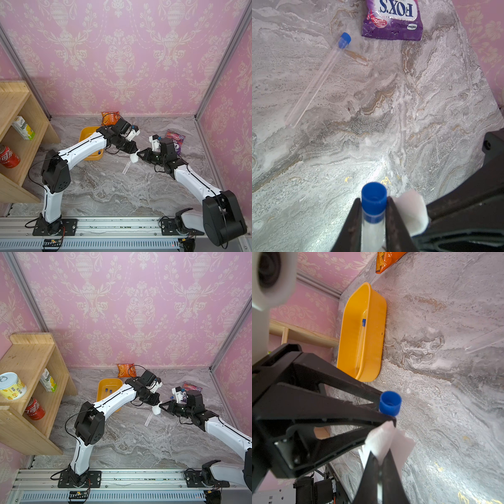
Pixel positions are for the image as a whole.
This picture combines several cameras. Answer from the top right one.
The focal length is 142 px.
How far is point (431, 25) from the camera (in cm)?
32.6
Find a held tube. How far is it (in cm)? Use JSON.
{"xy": [373, 220], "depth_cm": 8.6}
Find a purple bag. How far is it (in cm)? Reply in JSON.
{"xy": [392, 22], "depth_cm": 25.2}
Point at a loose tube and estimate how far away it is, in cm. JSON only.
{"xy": [316, 82], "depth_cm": 21.4}
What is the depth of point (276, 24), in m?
0.195
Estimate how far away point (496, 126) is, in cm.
43.2
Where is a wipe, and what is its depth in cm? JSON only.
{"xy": [410, 211], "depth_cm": 8.0}
